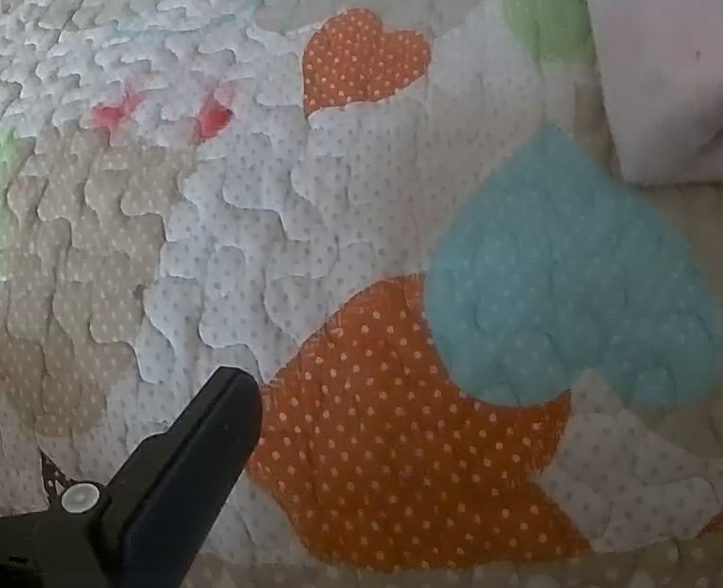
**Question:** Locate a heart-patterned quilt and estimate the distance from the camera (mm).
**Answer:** (186, 138), 208 mm

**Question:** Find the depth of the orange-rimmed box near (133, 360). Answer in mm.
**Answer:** The camera can't see the orange-rimmed box from here.

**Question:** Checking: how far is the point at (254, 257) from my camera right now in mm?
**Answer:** 177 mm

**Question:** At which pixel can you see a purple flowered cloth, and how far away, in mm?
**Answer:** No purple flowered cloth in view, so I can't say.

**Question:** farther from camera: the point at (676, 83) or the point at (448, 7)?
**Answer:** the point at (448, 7)

